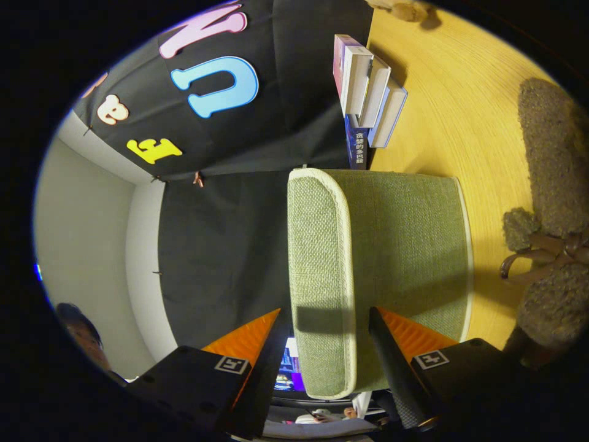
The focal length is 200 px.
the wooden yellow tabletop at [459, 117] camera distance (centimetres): 13
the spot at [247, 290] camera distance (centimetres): 103
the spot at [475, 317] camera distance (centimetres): 12
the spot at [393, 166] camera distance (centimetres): 35
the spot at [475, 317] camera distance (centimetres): 12
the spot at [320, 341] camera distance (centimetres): 13
